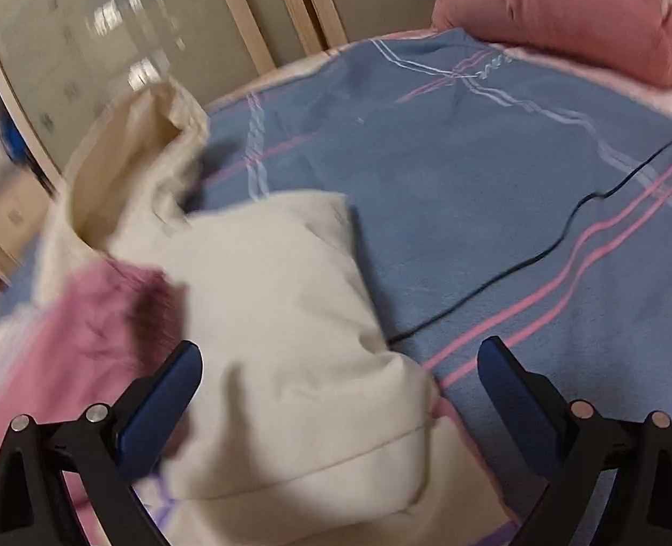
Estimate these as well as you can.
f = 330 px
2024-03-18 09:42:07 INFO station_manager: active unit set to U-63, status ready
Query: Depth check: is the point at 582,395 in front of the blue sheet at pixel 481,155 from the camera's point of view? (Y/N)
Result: Y
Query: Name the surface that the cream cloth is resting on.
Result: A bed with a blue sheet
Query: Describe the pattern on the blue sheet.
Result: It has pairs of thin pink and white lines running across it.
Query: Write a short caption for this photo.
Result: Gripper reaching toward cream fabric
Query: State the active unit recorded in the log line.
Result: The active unit is U-63.
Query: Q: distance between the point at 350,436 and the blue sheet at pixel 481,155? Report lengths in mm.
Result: 251 millimeters
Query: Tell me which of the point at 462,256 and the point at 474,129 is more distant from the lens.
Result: the point at 474,129
